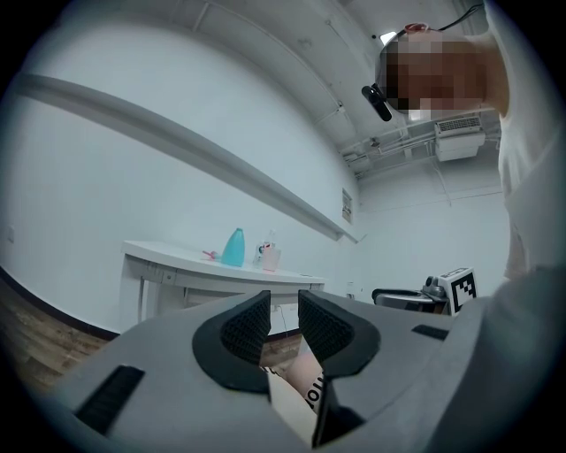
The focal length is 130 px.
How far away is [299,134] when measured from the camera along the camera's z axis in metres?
1.436

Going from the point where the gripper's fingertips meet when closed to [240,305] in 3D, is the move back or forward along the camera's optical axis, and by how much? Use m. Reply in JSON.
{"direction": "back", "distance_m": 0.028}

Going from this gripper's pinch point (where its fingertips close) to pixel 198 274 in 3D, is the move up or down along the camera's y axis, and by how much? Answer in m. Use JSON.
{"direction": "down", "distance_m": 0.070}

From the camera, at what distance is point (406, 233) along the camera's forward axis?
5.896ft

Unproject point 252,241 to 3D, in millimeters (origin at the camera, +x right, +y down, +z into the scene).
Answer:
(-270, 123, 1085)

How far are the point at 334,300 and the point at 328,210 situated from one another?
1.677m

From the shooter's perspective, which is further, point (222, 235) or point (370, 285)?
point (370, 285)

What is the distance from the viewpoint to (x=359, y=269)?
217.5cm

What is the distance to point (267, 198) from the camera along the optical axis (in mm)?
1232

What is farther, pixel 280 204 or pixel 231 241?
pixel 280 204

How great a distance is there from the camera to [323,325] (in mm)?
74

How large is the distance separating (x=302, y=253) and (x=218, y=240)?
0.901m

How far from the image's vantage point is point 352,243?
224.0 centimetres

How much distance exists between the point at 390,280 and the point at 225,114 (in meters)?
2.987

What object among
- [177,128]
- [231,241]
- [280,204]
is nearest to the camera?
[231,241]

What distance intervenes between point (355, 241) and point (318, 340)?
2.618 meters

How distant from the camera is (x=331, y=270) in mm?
1852

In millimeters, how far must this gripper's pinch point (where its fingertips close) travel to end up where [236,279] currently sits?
309

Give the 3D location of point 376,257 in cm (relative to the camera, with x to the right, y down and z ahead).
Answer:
(160.8, 54.1, 204.8)

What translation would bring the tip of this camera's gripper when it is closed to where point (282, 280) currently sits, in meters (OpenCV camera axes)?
(-0.016, 0.138, 0.344)

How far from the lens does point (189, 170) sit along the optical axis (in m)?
0.791

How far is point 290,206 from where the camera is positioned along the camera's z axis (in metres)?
1.423

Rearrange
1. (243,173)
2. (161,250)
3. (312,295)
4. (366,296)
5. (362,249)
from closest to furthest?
(312,295) < (161,250) < (243,173) < (366,296) < (362,249)

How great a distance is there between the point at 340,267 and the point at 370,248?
0.781m

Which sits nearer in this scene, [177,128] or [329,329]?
[329,329]

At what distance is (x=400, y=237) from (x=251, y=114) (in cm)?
272.7

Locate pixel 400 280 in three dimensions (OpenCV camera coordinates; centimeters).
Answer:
(184.0, 85.9, 164.7)
